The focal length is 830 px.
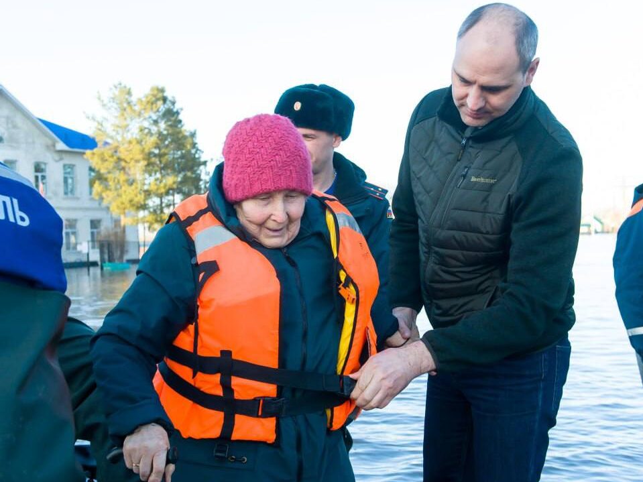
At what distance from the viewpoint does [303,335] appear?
2586 mm

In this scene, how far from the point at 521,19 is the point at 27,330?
207 cm

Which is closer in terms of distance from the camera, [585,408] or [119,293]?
[585,408]

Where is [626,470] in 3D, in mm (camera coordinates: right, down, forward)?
(2184, 1644, 6081)

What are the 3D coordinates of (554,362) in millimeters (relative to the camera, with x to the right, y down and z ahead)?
(916, 477, 3321)

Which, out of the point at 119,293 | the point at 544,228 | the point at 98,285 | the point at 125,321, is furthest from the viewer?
the point at 98,285

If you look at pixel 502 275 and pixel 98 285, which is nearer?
pixel 502 275

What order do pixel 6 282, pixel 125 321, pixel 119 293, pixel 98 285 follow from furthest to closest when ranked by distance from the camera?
1. pixel 98 285
2. pixel 119 293
3. pixel 125 321
4. pixel 6 282

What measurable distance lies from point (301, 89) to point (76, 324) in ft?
6.52

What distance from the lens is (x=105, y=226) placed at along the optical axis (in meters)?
48.9

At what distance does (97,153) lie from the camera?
154ft

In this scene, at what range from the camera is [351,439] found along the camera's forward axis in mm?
3276

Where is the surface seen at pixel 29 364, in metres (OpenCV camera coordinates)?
(-0.71, 0.30, 1.98)

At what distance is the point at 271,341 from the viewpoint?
8.25 feet

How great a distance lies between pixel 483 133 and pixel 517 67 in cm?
30

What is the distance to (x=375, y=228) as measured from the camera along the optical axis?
4234 mm

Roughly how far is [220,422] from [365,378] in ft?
1.69

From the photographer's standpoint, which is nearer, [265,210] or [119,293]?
[265,210]

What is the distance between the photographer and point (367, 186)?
15.6ft

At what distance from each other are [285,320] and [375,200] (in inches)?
79.1

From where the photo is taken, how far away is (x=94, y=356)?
2.46 metres

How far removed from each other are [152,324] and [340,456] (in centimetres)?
78

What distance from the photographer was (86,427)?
2779 millimetres
